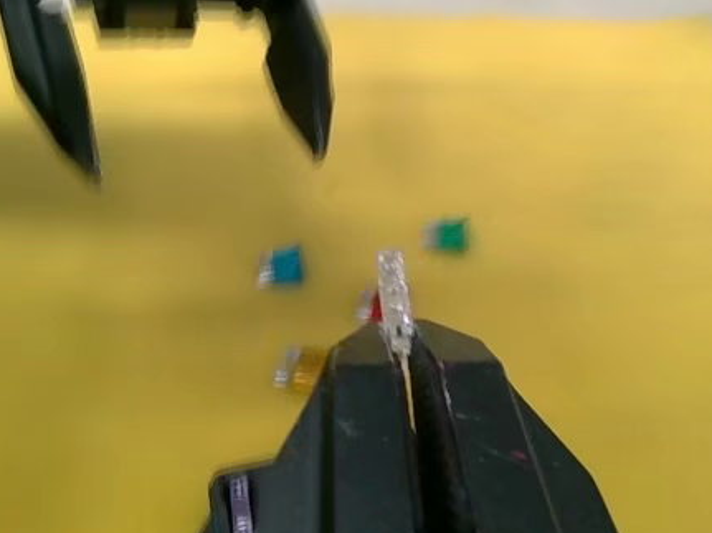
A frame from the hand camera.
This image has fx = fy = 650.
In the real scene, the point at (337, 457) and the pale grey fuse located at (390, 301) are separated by 39 millimetres, point to point.
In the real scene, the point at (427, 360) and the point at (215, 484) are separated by 124 millimetres, point to point.
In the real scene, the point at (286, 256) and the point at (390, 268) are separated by 168 millimetres, point to point.
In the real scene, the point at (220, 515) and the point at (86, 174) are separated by 112 millimetres, point to point.
